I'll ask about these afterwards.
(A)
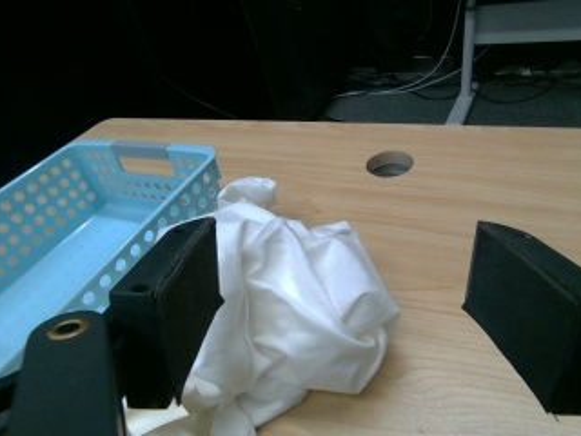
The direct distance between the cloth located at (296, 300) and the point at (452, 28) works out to 182.1 centimeters.
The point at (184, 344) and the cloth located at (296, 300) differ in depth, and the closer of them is the point at (184, 344).
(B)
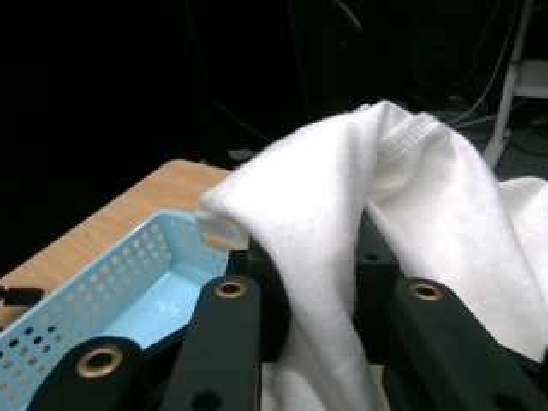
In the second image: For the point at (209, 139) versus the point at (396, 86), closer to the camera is the point at (209, 139).
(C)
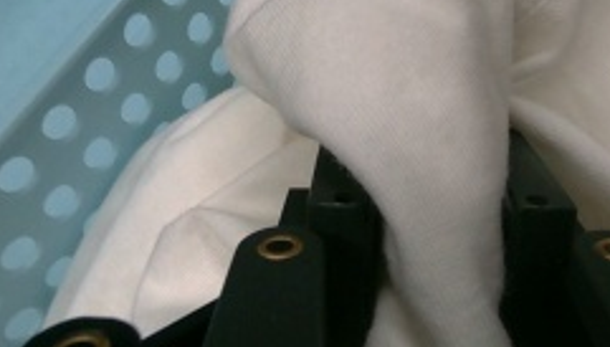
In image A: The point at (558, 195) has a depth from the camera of 33.0 centimeters.
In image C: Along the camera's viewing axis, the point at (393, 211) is 7.5 centimeters out.
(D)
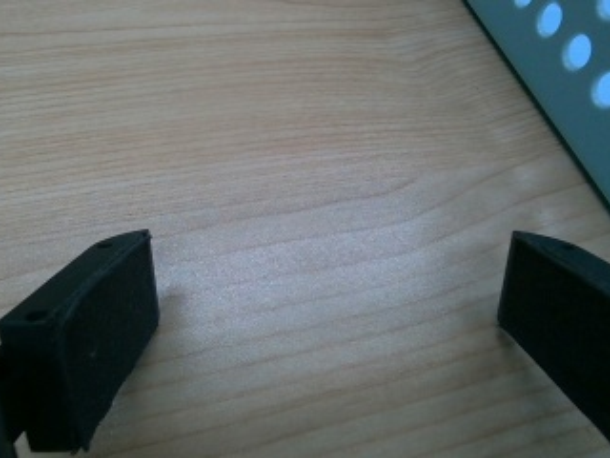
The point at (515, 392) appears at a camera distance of 10.7 centimeters.
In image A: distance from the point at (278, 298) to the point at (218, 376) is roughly 5.4 centimeters
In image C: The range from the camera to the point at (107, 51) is 13.9 centimeters.
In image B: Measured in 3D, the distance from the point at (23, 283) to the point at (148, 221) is 23.8 centimeters.
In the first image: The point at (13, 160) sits 110.4 centimeters from the camera.
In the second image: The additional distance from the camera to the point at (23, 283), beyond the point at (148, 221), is 7.8 centimeters.
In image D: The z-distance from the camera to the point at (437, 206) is 13.0 centimeters.
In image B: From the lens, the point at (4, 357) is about 34.3 centimeters away.
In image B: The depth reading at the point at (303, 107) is 150.2 centimeters.
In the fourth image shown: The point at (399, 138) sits 14.1 centimeters from the camera.
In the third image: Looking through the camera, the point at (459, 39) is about 7.6 centimeters away.
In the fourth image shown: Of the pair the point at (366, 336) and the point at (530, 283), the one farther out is the point at (366, 336).
